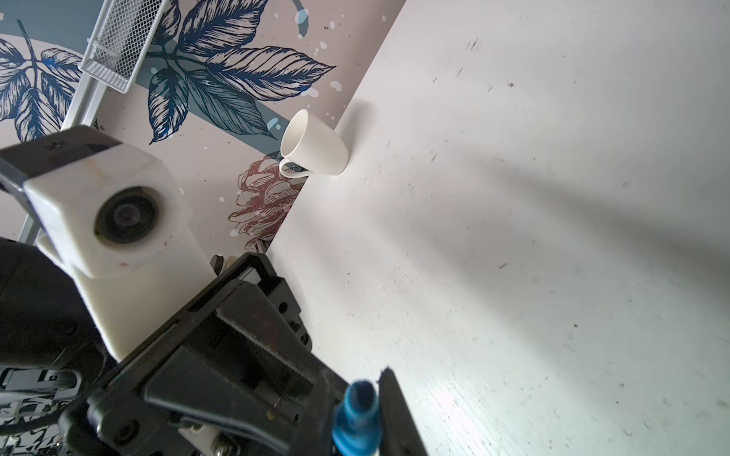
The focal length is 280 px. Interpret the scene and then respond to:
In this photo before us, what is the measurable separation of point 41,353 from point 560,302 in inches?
13.08

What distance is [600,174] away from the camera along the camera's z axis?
0.778 feet

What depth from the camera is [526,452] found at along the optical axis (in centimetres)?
21.8

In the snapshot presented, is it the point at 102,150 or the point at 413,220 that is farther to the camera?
the point at 413,220

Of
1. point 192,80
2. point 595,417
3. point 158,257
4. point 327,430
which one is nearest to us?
point 327,430

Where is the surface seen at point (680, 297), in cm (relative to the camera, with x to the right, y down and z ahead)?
(20.1, 4.1, 18.8)

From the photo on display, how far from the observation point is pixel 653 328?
0.192 meters

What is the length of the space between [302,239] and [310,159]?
151mm

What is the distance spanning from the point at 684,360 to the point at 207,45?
66.8 cm

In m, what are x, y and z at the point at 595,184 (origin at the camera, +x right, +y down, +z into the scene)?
(0.188, -0.033, 0.237)

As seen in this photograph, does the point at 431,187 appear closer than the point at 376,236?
Yes

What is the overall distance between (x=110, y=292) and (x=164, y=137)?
522mm

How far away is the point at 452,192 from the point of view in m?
0.333

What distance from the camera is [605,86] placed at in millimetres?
254

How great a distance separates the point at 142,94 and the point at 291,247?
1.164 ft

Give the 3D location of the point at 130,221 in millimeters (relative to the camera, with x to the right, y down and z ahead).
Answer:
(-79, -2, 92)

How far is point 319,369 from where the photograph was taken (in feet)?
0.365

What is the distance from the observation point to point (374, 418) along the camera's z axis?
0.075 meters

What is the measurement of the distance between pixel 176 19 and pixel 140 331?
1.730 ft

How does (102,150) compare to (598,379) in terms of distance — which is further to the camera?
(598,379)

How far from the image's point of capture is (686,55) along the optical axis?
0.221m

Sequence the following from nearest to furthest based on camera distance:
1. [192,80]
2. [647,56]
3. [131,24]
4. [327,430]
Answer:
[327,430] → [647,56] → [131,24] → [192,80]

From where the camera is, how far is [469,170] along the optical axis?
12.80 inches
